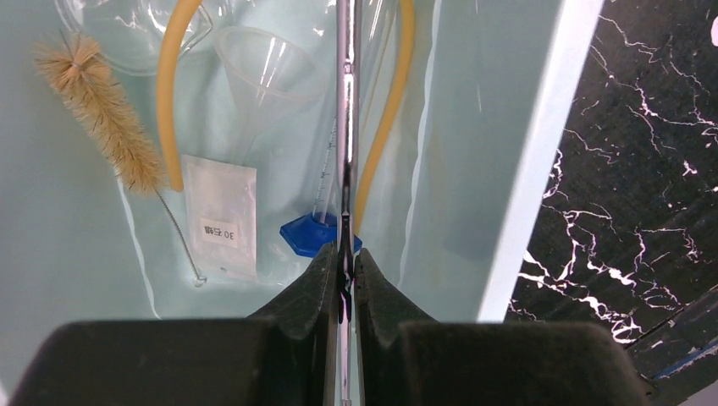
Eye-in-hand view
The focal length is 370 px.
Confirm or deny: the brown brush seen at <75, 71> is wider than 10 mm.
yes

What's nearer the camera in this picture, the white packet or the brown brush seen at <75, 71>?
the brown brush

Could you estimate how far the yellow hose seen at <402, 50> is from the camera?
217 mm

